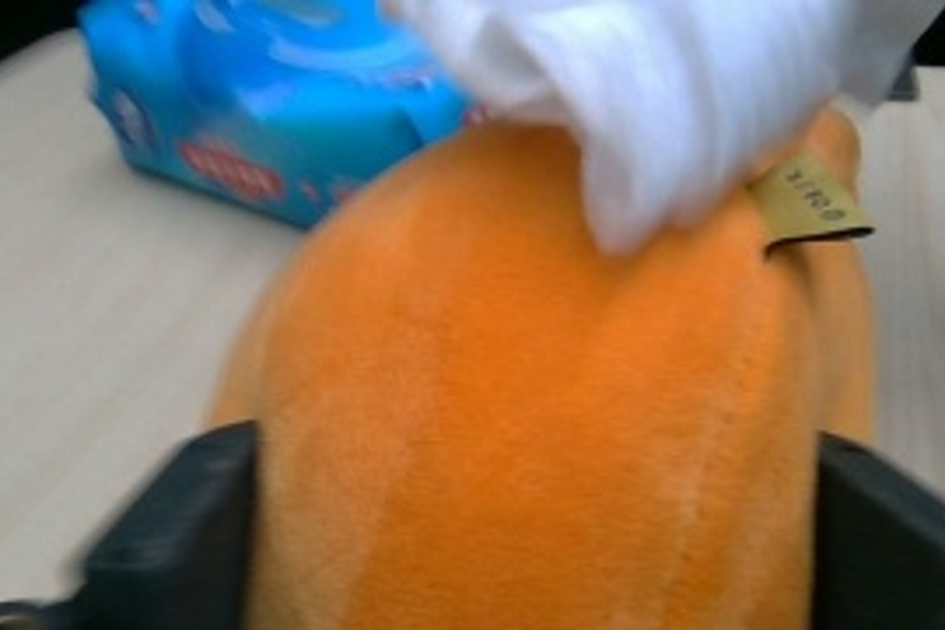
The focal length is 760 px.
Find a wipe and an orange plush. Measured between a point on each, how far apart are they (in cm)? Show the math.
Wipe: pixel (680, 82), depth ≈ 8.7 cm
Orange plush: pixel (544, 407), depth ≈ 8.0 cm
Offset in the image plane ≈ 4.1 cm
Depth offset = 8.7 − 8.0 = 0.7 cm
Total distance = √(offset in the image plane² + depth offset²) = √(4.1² + 0.7²) = 4.2 cm
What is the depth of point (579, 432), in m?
0.078
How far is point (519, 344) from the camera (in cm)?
8.3
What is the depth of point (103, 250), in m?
0.319
